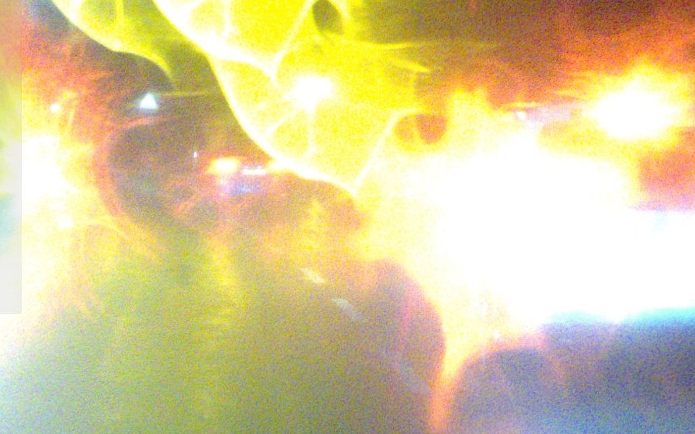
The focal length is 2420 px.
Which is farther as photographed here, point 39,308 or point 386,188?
point 39,308

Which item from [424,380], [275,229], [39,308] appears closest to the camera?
[424,380]

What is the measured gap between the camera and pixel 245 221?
164 feet

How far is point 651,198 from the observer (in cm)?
1441

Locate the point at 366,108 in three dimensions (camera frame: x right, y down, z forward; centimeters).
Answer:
(11, -65, 1446)

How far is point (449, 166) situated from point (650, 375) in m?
1.71

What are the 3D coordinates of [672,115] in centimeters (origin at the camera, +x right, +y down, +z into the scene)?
(195, -61, 1458)

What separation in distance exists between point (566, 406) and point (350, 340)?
1.35 m

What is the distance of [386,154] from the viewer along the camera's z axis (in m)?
14.4

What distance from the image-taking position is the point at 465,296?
14.4 meters

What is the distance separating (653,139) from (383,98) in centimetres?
164

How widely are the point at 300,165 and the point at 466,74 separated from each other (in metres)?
35.4

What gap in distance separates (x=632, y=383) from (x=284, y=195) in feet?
117

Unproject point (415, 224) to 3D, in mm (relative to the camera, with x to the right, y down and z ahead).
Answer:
(408, 43, 14470)

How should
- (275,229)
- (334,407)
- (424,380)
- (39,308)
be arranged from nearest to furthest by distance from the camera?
(334,407), (424,380), (275,229), (39,308)

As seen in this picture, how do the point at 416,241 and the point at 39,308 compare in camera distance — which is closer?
the point at 416,241

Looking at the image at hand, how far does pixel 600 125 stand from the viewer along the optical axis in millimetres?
14505

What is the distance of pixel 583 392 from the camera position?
47.2ft

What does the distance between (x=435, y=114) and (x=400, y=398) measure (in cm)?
170

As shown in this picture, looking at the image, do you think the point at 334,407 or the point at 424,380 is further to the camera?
the point at 424,380

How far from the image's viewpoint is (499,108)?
14.4 metres

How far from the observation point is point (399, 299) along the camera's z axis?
1440 cm

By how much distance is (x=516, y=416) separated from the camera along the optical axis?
46.9 ft
